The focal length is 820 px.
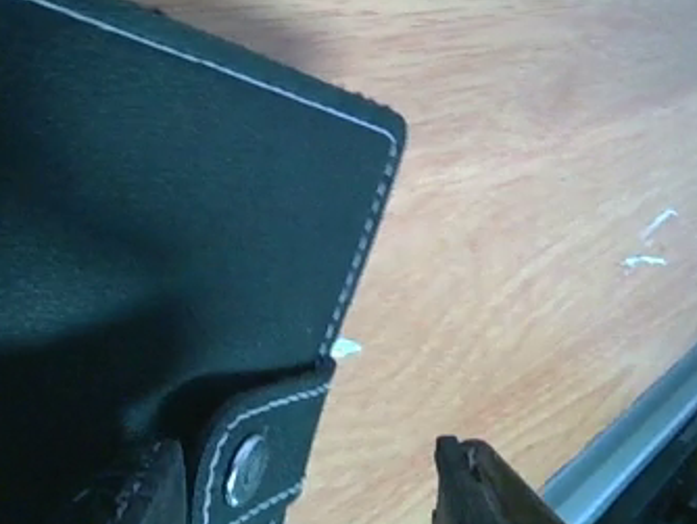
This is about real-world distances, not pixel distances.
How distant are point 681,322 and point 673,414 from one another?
53 mm

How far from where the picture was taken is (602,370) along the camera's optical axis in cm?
30.0

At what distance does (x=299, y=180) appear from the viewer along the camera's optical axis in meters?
0.111

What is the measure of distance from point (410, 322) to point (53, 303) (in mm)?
106

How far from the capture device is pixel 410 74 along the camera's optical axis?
0.505 feet

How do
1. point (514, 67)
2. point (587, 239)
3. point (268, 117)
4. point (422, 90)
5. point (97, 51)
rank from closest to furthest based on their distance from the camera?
point (97, 51), point (268, 117), point (422, 90), point (514, 67), point (587, 239)

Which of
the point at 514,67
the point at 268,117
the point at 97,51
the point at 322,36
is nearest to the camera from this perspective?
the point at 97,51

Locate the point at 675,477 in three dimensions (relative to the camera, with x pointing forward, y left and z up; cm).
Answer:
(39.4, -15.0, -9.9)

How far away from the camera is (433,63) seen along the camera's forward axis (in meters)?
0.159

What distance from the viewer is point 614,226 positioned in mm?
266

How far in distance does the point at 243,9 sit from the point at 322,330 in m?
0.049

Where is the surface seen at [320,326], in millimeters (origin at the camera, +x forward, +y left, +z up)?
(123, 4, -9)

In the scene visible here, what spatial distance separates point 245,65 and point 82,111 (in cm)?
2.2

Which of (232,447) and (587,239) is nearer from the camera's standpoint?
(232,447)

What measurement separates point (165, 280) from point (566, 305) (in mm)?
179

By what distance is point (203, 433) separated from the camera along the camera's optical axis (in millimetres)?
105

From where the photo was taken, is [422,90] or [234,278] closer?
[234,278]

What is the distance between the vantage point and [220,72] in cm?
9.4

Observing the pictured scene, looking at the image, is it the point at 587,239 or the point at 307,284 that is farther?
the point at 587,239

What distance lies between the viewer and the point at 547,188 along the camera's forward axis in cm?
21.7

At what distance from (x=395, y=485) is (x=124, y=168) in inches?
5.40

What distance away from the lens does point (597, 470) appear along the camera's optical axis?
343 millimetres

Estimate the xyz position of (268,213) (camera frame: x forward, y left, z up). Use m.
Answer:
(0.108, 0.011, 0.006)
